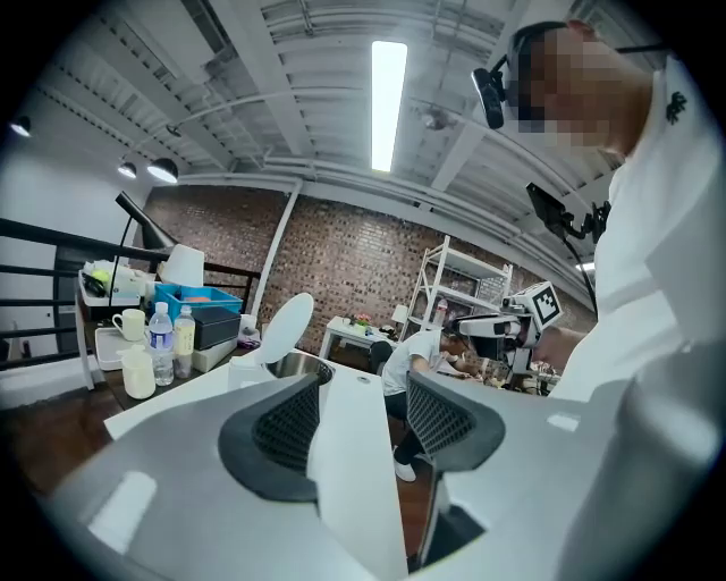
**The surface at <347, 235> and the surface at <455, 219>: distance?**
1.78 m

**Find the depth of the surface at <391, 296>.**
2.53 m

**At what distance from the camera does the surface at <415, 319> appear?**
2.19 m

